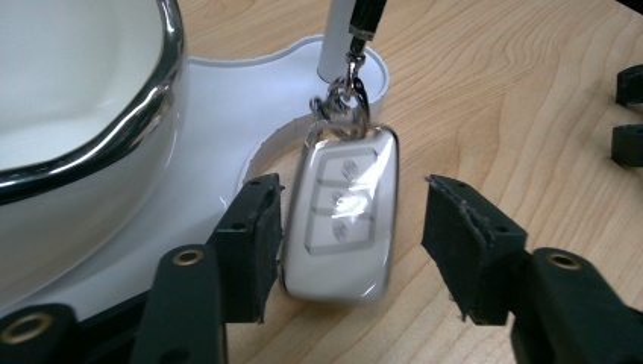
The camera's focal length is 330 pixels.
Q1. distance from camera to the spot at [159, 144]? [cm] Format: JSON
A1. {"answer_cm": 8.5}

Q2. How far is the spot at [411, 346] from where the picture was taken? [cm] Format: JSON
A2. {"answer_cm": 12.2}

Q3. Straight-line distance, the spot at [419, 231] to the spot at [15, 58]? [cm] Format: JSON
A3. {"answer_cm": 17.3}

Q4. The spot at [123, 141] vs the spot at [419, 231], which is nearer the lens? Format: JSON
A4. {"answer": "spot at [123, 141]"}

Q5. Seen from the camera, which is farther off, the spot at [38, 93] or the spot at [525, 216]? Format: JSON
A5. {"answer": "spot at [525, 216]"}

